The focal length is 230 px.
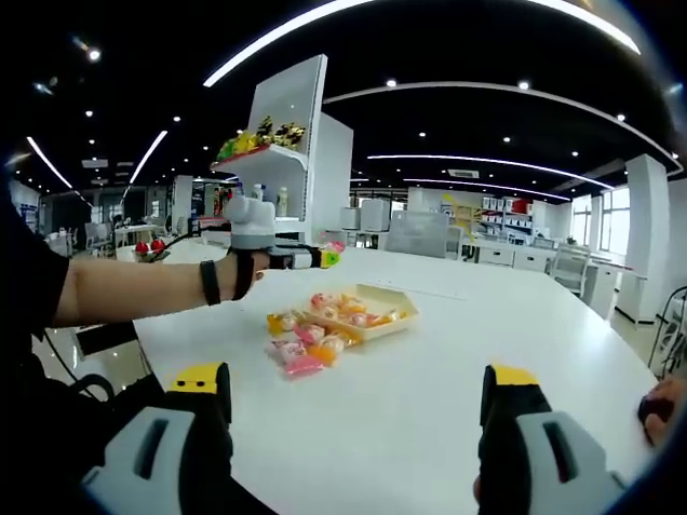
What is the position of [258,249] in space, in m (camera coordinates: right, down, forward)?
(-0.119, -0.011, 0.304)

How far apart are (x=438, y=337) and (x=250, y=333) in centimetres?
31.2

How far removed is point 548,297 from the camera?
0.500 m

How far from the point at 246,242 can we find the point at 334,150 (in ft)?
11.337

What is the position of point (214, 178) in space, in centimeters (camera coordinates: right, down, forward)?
(-379.3, -229.7, 562.2)

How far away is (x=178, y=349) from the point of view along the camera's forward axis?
9.97 inches

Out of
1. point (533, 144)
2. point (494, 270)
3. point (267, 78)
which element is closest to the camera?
point (494, 270)

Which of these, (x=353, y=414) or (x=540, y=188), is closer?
(x=353, y=414)

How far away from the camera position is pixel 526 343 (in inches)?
11.16

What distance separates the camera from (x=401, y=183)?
5272 mm

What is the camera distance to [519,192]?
444.3 centimetres

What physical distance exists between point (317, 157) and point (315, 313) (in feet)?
10.028

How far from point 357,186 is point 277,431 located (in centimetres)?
559.9

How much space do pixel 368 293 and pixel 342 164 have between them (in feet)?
11.393

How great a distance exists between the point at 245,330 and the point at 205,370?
0.282 metres

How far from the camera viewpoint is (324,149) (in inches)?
122.66

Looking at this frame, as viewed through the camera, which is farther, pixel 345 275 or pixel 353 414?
pixel 345 275

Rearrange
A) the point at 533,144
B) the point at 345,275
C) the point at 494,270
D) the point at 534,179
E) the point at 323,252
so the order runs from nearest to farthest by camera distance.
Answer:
1. the point at 323,252
2. the point at 345,275
3. the point at 494,270
4. the point at 533,144
5. the point at 534,179

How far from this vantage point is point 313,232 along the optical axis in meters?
3.119

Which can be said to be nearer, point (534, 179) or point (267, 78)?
point (267, 78)

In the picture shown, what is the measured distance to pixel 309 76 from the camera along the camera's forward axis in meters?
1.149

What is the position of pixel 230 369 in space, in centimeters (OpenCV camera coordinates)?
(-14.5, 14.2, 24.0)

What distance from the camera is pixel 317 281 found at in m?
0.661
